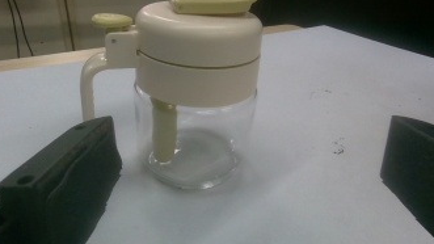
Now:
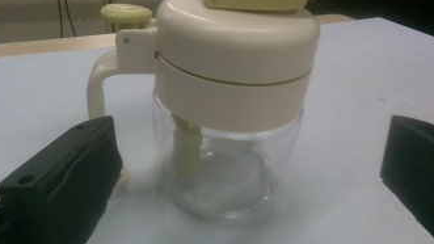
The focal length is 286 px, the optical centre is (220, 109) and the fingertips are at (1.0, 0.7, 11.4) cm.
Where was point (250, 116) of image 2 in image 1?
[215, 93]
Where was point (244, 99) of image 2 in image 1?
[209, 80]
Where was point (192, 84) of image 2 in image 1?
[168, 71]
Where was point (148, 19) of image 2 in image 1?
[129, 24]
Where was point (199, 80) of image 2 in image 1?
[174, 67]
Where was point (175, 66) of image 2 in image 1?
[153, 58]
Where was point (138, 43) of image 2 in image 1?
[123, 43]
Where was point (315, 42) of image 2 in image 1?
[259, 36]
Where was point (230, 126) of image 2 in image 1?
[200, 103]
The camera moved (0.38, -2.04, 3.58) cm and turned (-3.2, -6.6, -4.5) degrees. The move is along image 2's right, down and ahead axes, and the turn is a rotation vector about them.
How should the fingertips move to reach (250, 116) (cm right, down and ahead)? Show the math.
In image 1: (215, 93)
Lens distortion: small
Corrected for the turn = (215, 93) rotated by (3.2, 6.6, 4.5) degrees = (250, 78)
Disparity in y = 78 - 116 = -38 px
Pixels from centre = 78 - 109 = -31 px
Depth = (focal length * move down - pixels from centre * move ahead) / disparity = (286 * (-2.04) - (-31) * 3.58) / (-38) = (-583.44 - (-110.98)) / (-38) = -472.46 / (-38) = 12.4 cm
Right of the camera = (x - centre x) * depth / focal length = (250 - 220) * 12.4 / 286 = 1.3 cm
Down from the camera = (y - centre y) * depth / focal length = (116 - 109) * 12.4 / 286 = 0.3 cm
Offset = (right, down, depth) - fingertips = (1.3, 0.3, 12.4) - (1.0, 0.7, 11.4) = (0.3, -0.4, 1.0) cm
Between the fingers? maybe
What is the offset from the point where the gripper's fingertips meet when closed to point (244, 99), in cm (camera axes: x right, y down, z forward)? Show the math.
In image 1: (209, 80)
Lens distortion: small
Corrected for the turn = (209, 80) rotated by (3.2, 6.6, 4.5) degrees = (245, 64)
Disparity in y = 64 - 99 = -35 px
Pixels from centre = 64 - 109 = -45 px
Depth = (focal length * move down - pixels from centre * move ahead) / disparity = (286 * (-2.04) - (-45) * 3.58) / (-35) = (-583.44 - (-161.1)) / (-35) = -422.34 / (-35) = 12.1 cm
Right of the camera = (x - centre x) * depth / focal length = (244 - 220) * 12.1 / 286 = 1.0 cm
Down from the camera = (y - centre y) * depth / focal length = (99 - 109) * 12.1 / 286 = -0.4 cm
Offset = (right, down, depth) - fingertips = (1.0, -0.4, 12.1) - (1.0, 0.7, 11.4) = (0.0, -1.1, 0.7) cm
Between the fingers? maybe
